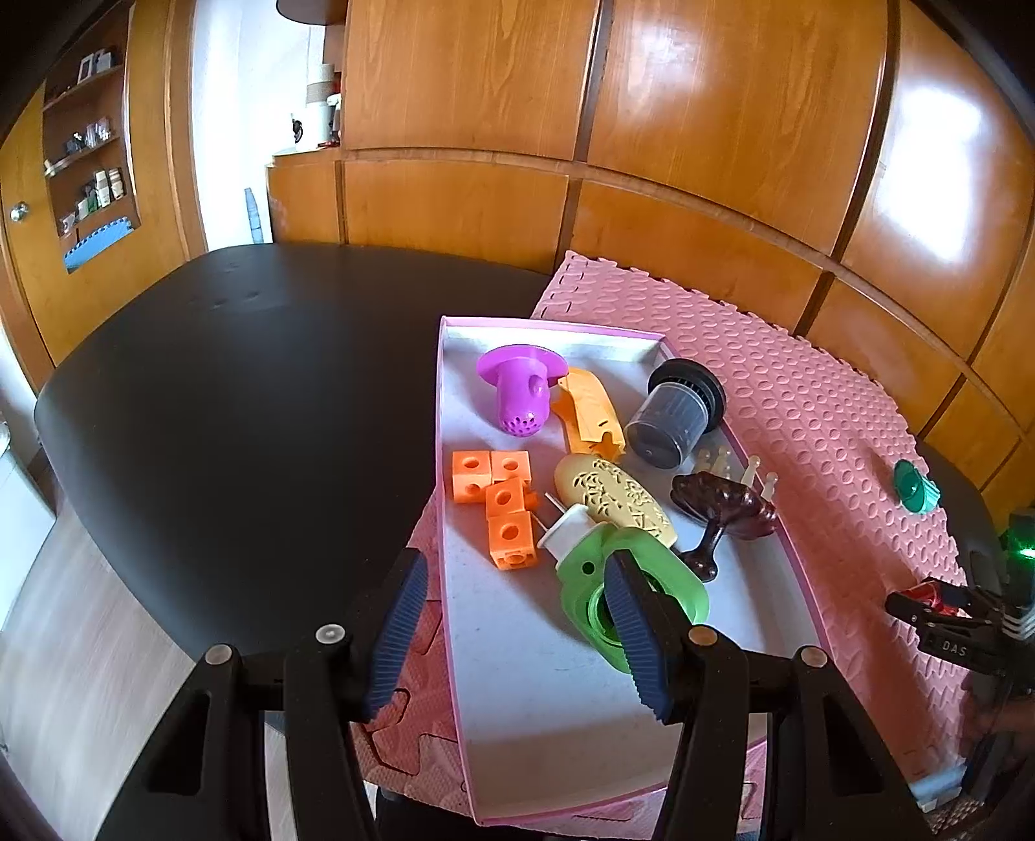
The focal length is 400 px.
Can the hand, opened 0.81 in, get around the purple strainer at pixel [521, 391]? Reply YES or NO.
Answer: NO.
What's the 3D distance the black table at pixel [227, 389] to the pink-rimmed tray at pixel [528, 690]?
Answer: ~14.0 in.
Which object has the greater depth, the dark jar at pixel [675, 413] or the brown stand at pixel [721, 512]?
Answer: The dark jar.
the depth at the pink-rimmed tray at pixel [528, 690]?
Answer: ~5.8 in.
